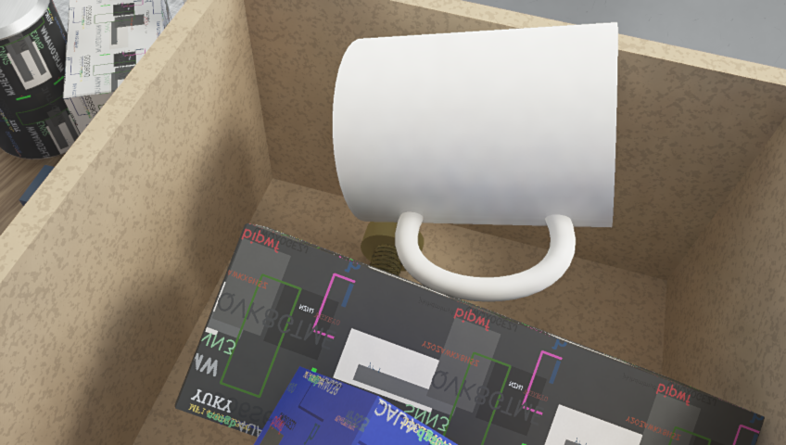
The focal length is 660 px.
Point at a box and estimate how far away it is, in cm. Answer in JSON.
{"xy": [426, 360], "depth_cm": 24.6}
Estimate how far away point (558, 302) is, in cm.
42.2
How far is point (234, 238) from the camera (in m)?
0.430
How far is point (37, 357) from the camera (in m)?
0.256
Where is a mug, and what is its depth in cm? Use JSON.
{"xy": [480, 140], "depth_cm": 26.1}
